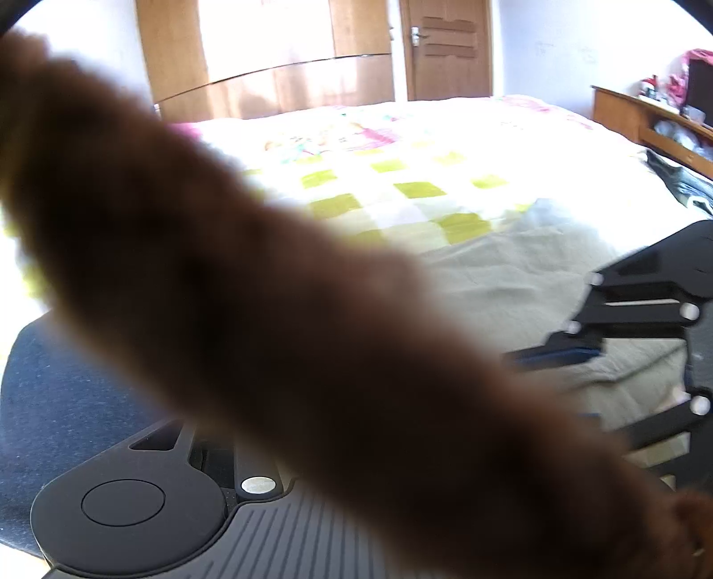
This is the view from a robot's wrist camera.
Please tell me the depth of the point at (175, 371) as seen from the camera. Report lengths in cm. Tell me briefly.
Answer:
8 cm, roughly.
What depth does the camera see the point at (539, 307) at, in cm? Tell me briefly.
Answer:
Around 21 cm.
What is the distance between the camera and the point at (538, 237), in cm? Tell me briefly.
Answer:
Close to 26 cm.
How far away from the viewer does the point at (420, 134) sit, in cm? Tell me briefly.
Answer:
Maybe 62 cm.
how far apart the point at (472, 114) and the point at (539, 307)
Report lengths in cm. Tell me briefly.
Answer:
Close to 80 cm.
